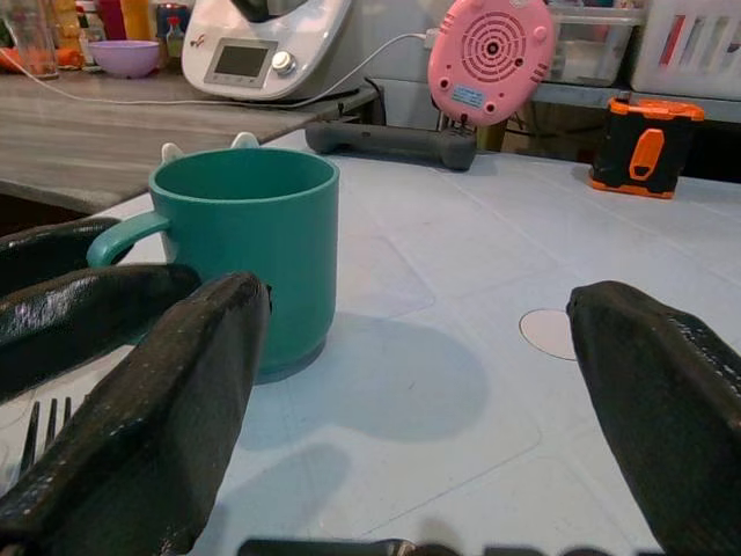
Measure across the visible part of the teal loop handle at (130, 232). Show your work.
Actual size ≈ 3.2 cm
Edges: (87, 260), (159, 215)
Size in pixels = √((159 - 87)² + (260 - 215)²) = 85 px
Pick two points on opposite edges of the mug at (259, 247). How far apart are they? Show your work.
Actual size ≈ 9.9 cm
Edges: (153, 174), (335, 300)
Size in pixels = √((335 - 153)² + (300 - 174)²) = 221 px
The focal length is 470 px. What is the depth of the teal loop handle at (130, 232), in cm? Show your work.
Depth = focal length × actual size / size in pixels = 470 × 3.2 / 85 = 17.7 cm
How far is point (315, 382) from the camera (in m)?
0.23
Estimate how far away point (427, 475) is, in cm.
18.9
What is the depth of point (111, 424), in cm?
5.6
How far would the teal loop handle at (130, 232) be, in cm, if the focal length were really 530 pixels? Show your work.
Depth = focal length × actual size / size in pixels = 530 × 3.2 / 85 = 20.0 cm
